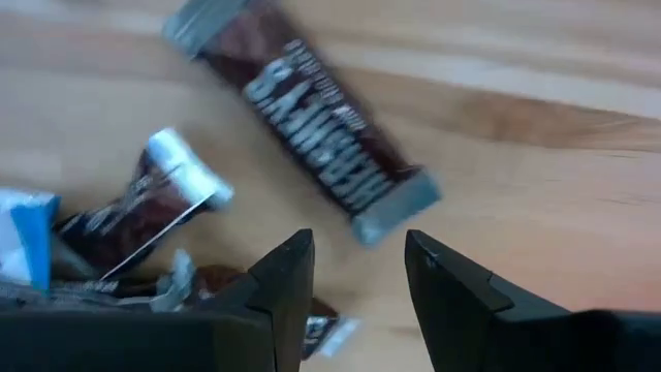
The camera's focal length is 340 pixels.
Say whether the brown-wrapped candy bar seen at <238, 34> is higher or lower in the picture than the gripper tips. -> higher
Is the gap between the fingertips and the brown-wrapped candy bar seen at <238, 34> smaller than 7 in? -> yes
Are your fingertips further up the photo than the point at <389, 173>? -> no
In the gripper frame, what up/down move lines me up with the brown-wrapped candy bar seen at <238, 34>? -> up 2.5 in
